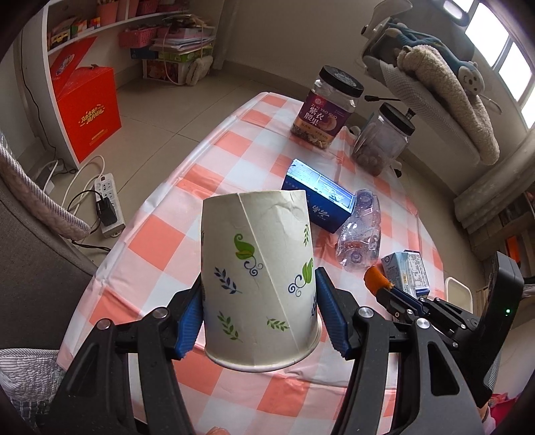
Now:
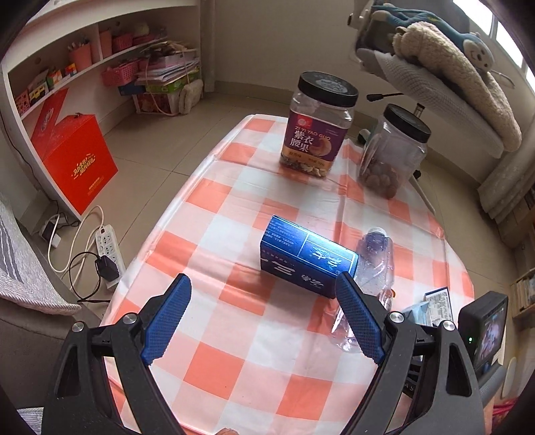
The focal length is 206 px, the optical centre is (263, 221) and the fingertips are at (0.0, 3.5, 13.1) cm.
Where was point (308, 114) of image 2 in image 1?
[324, 96]
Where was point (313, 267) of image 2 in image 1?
[323, 198]
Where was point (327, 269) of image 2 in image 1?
[334, 200]
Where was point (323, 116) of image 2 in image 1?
[335, 100]
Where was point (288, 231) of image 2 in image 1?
[306, 171]
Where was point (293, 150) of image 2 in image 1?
[305, 122]
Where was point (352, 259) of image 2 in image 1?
[351, 199]
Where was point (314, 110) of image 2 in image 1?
[329, 94]
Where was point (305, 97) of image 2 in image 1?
[324, 83]
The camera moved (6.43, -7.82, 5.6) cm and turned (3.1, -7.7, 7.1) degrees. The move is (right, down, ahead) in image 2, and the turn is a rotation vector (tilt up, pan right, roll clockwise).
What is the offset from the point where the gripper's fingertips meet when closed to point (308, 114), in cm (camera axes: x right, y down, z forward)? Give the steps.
Same point in image 1: (324, 96)
Lens distortion: too large to triangulate
Estimated depth ≈ 26.6 cm
Right of the camera ≈ 6.5 cm
Down from the camera ≈ -15.5 cm
From the fingertips = (right, down, depth) - fingertips = (6.5, -15.5, 26.6) - (0.0, 3.5, 13.1) = (6.5, -19.0, 13.5) cm
Between the fingers? no
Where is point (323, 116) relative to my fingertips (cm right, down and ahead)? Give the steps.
Same point in image 1: (335, 100)
Lens distortion: too large to triangulate
Estimated depth ≈ 26.1 cm
Right of the camera ≈ 8.7 cm
Down from the camera ≈ -15.1 cm
From the fingertips = (right, down, depth) - fingertips = (8.7, -15.1, 26.1) - (0.0, 3.5, 13.1) = (8.7, -18.6, 13.0) cm
Between the fingers? no
